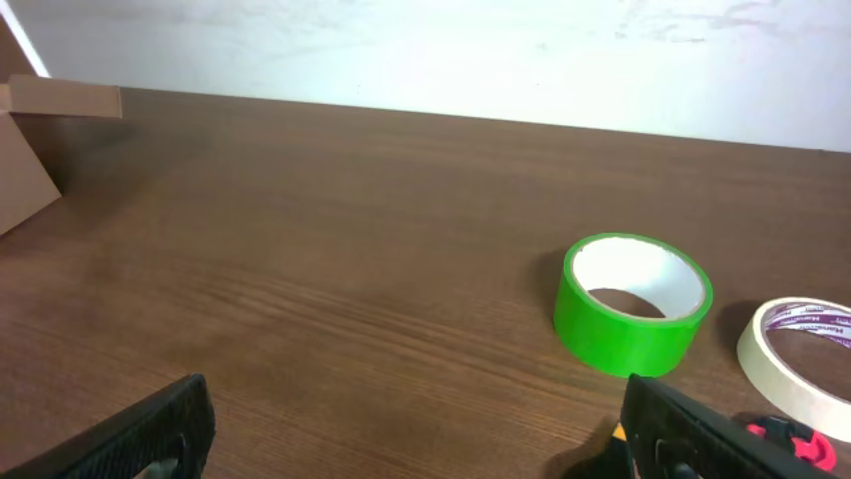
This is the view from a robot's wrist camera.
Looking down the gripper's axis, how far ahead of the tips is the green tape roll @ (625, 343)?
137mm

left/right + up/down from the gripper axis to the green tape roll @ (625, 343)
121mm to the right, 93mm down

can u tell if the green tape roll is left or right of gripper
Right

